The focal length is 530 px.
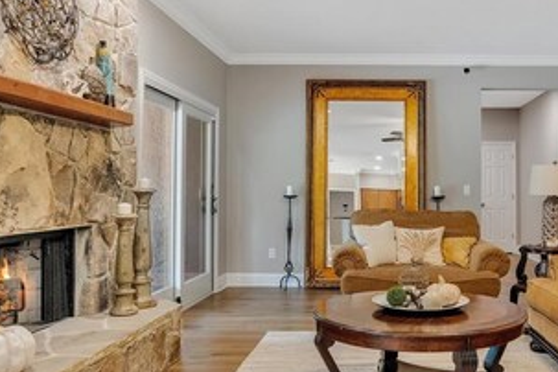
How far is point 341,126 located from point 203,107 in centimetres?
148

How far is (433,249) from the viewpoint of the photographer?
441 cm

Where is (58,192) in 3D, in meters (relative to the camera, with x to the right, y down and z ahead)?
(-1.09, 0.04, 3.05)

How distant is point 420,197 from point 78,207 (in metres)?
3.60

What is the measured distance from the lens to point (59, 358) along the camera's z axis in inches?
97.5

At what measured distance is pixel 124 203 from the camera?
347 centimetres

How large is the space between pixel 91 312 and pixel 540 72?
495cm

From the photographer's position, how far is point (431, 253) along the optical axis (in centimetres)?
439

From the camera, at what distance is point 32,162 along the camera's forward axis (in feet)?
9.40

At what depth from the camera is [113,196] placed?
355 cm

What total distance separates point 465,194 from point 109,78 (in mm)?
3801

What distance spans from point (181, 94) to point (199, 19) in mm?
725

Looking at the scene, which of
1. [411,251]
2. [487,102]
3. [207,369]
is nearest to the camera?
[207,369]

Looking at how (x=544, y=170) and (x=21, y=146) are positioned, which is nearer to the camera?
(x=21, y=146)

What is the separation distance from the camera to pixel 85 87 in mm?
3297

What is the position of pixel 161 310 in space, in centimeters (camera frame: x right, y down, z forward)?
(-67, 75, 337)

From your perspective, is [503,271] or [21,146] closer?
[21,146]

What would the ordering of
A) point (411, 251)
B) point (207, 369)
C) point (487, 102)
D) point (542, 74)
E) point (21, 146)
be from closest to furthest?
point (21, 146), point (207, 369), point (411, 251), point (542, 74), point (487, 102)

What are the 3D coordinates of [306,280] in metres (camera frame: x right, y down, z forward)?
(0.33, 1.06, 5.91)

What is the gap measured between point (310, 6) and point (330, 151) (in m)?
1.88

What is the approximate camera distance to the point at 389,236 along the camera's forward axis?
14.7 ft

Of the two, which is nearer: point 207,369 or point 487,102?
point 207,369

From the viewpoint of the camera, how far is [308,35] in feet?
17.3
